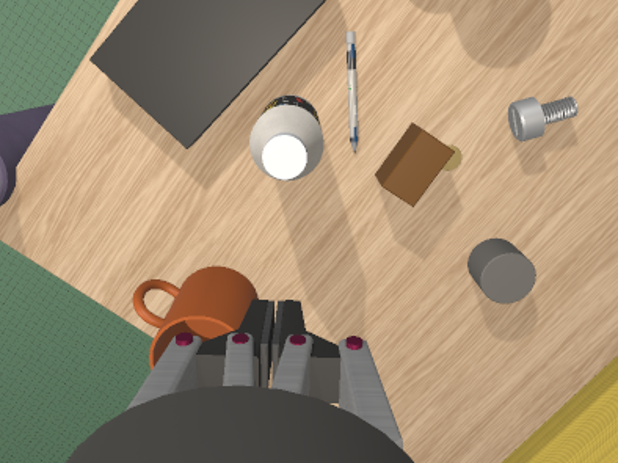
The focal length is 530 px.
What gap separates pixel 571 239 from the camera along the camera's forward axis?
1.815 feet

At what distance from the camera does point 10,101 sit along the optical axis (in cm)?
138.8

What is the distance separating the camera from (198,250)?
1.812 ft

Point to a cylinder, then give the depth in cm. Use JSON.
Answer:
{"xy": [501, 270], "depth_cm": 51.5}

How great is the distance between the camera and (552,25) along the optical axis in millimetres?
485

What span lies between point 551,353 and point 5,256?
1.488 metres

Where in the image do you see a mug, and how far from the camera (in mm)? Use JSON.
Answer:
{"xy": [198, 300], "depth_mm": 482}

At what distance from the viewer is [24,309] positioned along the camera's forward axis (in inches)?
62.50

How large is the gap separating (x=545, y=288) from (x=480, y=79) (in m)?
0.235

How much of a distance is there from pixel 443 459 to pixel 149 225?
44.0cm

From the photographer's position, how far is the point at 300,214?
54.1 cm

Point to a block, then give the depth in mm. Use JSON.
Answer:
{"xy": [413, 165], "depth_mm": 473}

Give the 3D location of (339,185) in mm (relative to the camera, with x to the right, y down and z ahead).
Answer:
(31, -46, 532)

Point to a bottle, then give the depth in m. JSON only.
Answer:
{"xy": [286, 146], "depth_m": 0.349}

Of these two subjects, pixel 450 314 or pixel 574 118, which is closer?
pixel 574 118

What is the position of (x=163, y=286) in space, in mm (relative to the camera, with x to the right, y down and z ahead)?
(-146, 55, 530)

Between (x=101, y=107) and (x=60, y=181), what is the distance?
8.8 centimetres

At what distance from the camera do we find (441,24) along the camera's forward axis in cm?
48.3

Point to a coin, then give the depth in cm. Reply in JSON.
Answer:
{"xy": [454, 160], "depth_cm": 52.3}

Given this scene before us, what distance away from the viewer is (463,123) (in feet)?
1.682

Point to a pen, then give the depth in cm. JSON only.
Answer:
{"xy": [352, 88], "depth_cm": 49.2}
